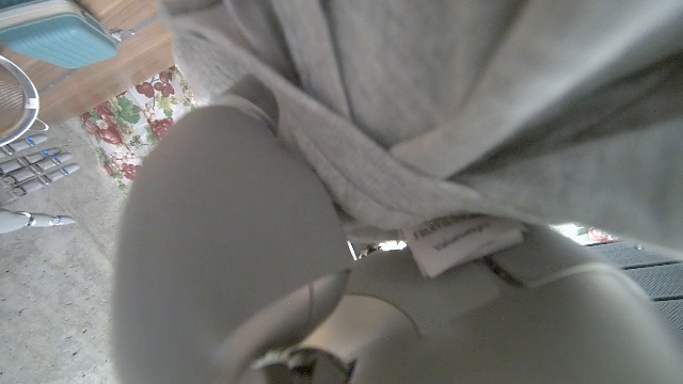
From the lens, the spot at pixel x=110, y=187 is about 732 mm away.
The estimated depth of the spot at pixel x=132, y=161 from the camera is 728 mm.
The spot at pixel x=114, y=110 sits 688 mm from the camera.
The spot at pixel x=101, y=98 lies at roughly 624 mm from the camera.
